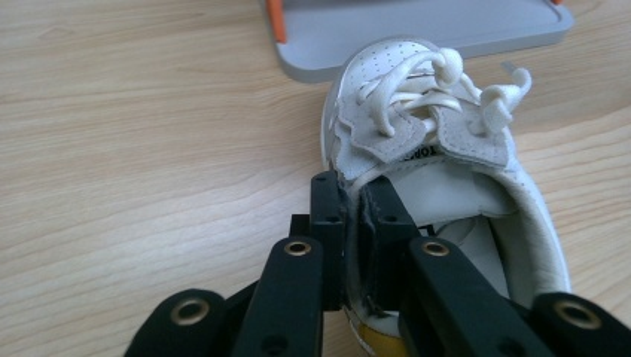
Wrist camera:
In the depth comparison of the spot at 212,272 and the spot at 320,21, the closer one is the spot at 212,272.
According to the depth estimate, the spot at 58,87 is 20.7 cm from the camera.
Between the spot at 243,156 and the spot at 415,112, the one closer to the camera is the spot at 415,112.
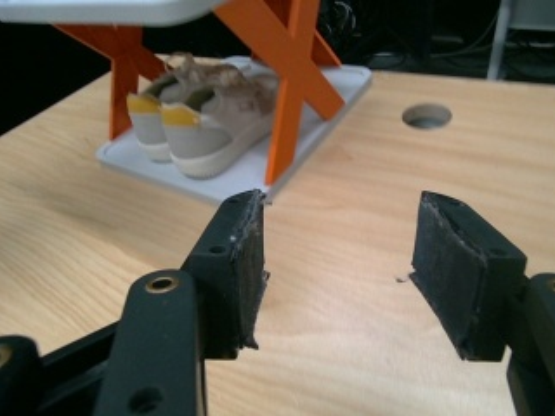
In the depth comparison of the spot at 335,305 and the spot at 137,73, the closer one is the spot at 335,305.
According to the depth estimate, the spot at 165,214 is 35.9 cm from the camera.
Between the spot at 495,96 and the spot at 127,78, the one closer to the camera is the spot at 495,96.
